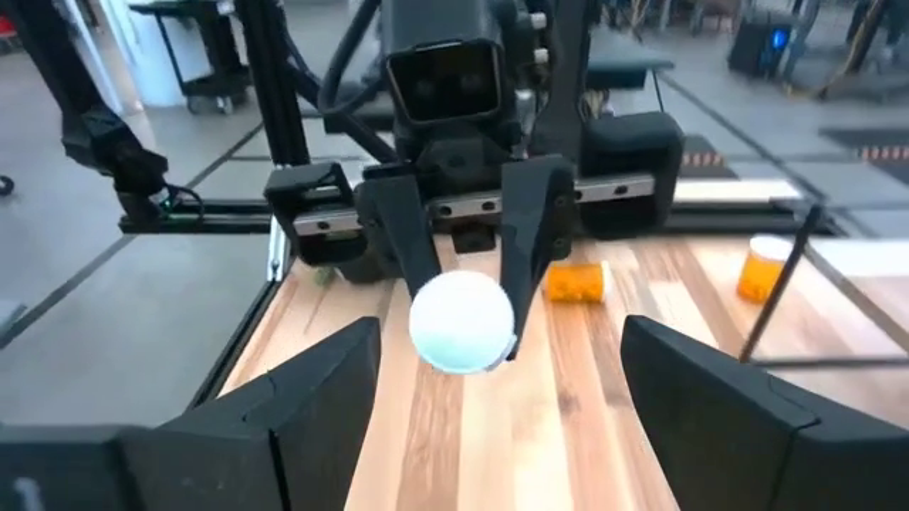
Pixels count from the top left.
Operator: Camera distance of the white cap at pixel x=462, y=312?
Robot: 11.7 cm
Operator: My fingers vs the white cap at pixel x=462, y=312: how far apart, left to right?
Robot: 1.0 cm to the left
